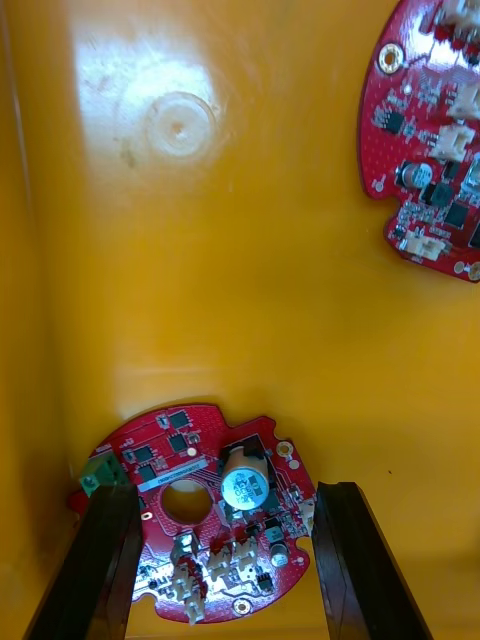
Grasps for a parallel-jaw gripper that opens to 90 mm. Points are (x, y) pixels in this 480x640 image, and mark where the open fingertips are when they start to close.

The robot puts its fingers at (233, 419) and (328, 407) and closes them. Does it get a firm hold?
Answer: No

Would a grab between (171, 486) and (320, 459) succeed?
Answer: Yes

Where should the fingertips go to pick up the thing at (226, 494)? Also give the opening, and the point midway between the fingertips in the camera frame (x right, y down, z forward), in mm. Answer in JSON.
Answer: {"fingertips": [[191, 474], [298, 469]], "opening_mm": 37, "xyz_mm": [5, 56, 135]}

